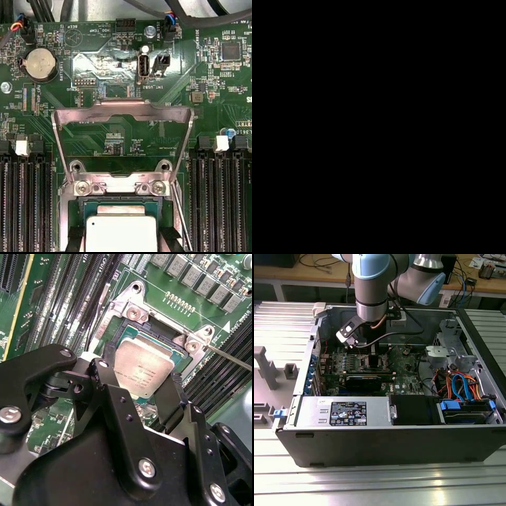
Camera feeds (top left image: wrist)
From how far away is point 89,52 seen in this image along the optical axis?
168 mm

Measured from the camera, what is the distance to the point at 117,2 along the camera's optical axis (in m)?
0.19

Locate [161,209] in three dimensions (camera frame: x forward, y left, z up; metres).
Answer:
(0.156, -0.022, -0.051)

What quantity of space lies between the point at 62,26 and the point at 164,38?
0.221ft

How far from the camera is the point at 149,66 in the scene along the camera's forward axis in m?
0.17

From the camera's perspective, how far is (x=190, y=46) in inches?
6.73

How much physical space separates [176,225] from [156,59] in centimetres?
10.4

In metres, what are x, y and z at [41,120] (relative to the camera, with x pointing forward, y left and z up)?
(0.162, 0.055, 0.004)

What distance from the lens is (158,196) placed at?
15.6 cm

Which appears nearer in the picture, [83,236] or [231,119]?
[83,236]

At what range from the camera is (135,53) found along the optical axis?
16.9cm

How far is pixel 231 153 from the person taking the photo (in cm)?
15.5

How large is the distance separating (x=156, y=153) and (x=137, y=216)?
0.133 ft

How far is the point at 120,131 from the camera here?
0.16 m

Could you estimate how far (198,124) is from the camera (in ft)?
0.54

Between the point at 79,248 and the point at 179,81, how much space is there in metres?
0.12

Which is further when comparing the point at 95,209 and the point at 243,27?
the point at 243,27

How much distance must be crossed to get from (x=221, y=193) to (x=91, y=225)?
0.267 ft

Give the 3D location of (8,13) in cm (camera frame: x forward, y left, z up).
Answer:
(18.3, 8.6, 8.3)

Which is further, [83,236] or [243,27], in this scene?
[243,27]

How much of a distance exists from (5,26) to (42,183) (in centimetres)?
10.8
